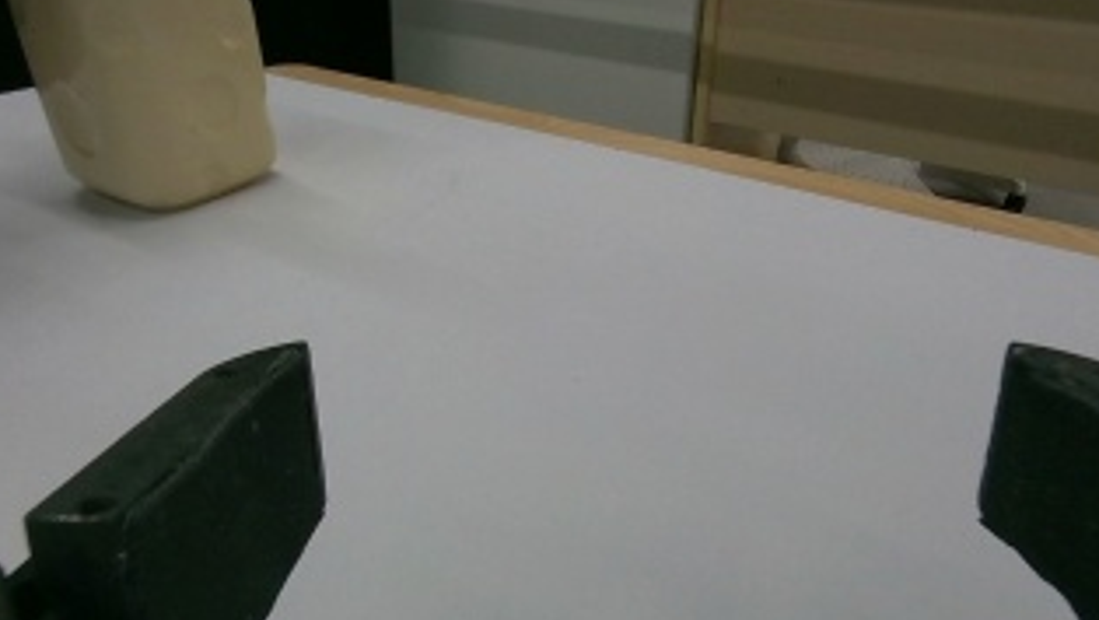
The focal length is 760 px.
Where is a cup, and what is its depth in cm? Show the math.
Location: (138, 36)
Endpoints: (36, 89), (255, 43)
Span in the image = sqrt((255 - 36)**2 + (89 - 43)**2) = 224 px
Real span ~ 10.2 cm
Depth = focal length * real span / span in the image = 760 * 10.2 / 224 = 34.6 cm
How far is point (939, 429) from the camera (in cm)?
24.6
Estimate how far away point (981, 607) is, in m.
0.19
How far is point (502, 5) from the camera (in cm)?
165.3
